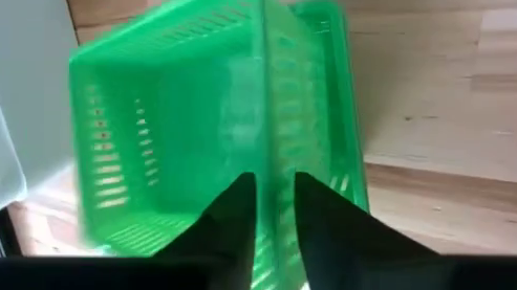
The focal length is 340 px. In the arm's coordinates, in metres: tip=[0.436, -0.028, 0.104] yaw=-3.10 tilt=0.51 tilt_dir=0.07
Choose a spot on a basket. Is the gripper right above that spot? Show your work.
Basket: pixel (211, 99)
Spot straight below the gripper: (279, 189)
Error right in the picture ≈ -0.089 m
Error up in the picture ≈ -0.003 m
Picture right, in the arm's axes = (cos(yaw), sin(yaw)) = (cos(-3.10), sin(-3.10)) = (-0.999, -0.042)
Picture up, in the arm's axes = (-sin(yaw), cos(yaw)) = (0.042, -0.999)
Move = error right * picture right + error up * picture up = -0.089 * (-0.999, -0.042) + (-0.003) * (0.042, -0.999) = (0.089, 0.007) m
New position = tip + move = (0.436, -0.028) + (0.089, 0.007) = (0.525, -0.021) m
Length of the move = sqrt(0.089^2 + 0.007^2) = 0.089 m
Lined up (within 0.02 m)? 0.089 >= 0.02, so no
